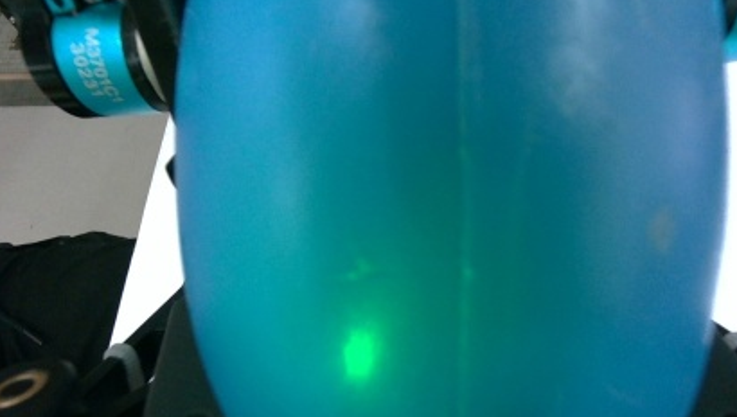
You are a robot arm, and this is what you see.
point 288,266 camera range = 2.0in
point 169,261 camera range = 8.6in
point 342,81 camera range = 1.8in
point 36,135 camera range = 39.6in
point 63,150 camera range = 38.7in
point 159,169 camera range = 9.7in
